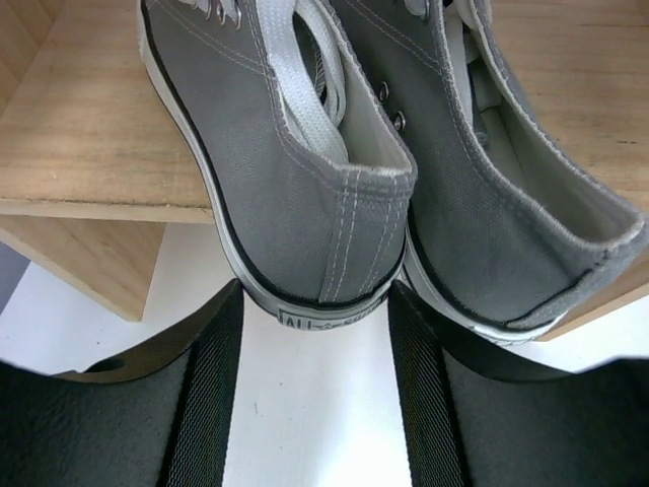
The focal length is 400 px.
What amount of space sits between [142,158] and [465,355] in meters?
0.176

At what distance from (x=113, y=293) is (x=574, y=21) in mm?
382

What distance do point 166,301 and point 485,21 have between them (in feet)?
1.150

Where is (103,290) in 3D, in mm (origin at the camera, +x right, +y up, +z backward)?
(-174, -35, -311)

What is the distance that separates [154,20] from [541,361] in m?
0.387

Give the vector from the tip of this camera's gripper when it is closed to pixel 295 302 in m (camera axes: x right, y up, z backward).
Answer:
(-0.007, -0.001, 0.018)

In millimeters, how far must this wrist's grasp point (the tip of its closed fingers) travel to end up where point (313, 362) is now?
226

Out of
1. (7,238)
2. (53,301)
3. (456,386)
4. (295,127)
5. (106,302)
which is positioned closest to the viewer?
(456,386)

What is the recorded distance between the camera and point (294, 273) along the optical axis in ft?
0.417

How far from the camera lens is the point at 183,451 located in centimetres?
8.1

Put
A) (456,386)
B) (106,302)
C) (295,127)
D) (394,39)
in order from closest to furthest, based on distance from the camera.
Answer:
1. (456,386)
2. (295,127)
3. (394,39)
4. (106,302)

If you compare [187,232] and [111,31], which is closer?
[111,31]

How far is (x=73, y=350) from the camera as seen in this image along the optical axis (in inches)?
14.29

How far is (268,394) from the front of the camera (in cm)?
34.6

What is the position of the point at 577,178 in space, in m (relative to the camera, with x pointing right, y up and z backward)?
(0.072, 0.019, -0.112)

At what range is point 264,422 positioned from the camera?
336 mm

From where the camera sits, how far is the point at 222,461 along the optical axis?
0.112m

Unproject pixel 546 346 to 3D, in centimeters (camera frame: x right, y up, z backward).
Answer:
(20.3, -9.3, -36.4)

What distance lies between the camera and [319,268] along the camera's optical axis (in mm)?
121

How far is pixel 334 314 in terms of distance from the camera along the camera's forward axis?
0.129m

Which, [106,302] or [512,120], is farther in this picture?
[106,302]

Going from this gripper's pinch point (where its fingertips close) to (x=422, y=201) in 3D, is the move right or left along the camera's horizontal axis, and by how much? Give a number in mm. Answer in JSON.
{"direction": "right", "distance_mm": 37}

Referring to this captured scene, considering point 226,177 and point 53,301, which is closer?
point 226,177

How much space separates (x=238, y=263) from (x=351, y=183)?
62 mm

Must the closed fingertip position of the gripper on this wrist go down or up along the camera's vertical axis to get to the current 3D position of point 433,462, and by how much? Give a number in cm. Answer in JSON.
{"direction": "down", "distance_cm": 3.2}

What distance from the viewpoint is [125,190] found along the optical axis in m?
0.186

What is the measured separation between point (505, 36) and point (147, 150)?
0.708ft
